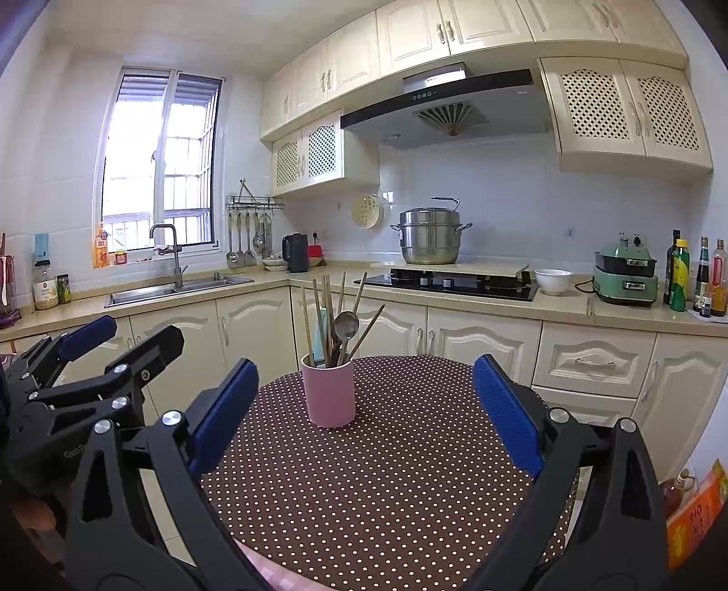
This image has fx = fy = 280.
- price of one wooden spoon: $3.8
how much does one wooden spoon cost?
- $3.8
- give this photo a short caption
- gripper view of a tidy cream kitchen
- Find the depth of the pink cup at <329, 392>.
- ~39.3cm
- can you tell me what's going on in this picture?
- it's a kitchen with cream cabinets and a polka-dot covered table holding a pink cup of utensils, with black and blue gripper parts in the foreground.
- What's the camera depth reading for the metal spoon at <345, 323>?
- ~43.1cm
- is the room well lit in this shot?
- yes, it's bright, with daylight coming in through the window.
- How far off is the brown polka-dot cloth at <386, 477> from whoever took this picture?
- ~29.0cm
